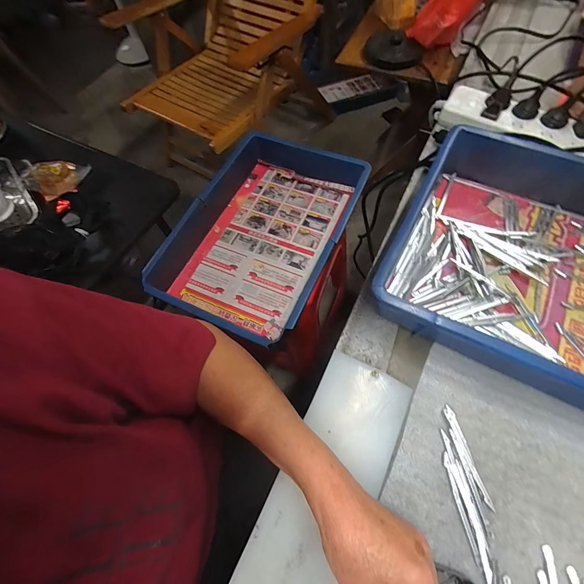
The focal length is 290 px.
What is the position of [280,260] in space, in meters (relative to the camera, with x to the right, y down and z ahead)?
(-0.023, -0.064, 0.590)

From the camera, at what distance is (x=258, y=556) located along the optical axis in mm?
262

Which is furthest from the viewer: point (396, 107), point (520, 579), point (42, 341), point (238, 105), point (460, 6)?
point (396, 107)

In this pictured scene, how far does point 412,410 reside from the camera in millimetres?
312

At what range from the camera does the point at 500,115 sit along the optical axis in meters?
0.437

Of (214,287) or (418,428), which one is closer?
(418,428)

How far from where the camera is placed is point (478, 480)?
0.919 ft

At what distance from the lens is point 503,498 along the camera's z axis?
277 millimetres

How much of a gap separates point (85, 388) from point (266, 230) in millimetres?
494

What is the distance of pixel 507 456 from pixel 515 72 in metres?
0.501

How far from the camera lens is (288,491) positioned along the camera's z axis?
28.1cm

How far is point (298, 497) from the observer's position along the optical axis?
279 mm

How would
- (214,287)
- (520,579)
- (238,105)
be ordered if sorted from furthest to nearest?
(238,105)
(214,287)
(520,579)

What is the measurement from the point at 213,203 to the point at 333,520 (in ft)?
1.833

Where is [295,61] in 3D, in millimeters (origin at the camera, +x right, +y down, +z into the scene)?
(14, -796, 1010)

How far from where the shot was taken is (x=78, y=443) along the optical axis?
0.167m

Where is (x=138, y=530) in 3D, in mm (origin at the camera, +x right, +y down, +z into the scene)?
(-111, 172, 211)

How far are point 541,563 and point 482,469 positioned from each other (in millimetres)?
77

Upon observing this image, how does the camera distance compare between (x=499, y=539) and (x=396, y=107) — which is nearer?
(x=499, y=539)

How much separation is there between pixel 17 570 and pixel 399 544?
0.725ft

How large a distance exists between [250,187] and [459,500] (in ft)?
2.087

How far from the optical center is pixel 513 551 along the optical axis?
26.0 centimetres

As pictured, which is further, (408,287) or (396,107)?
(396,107)
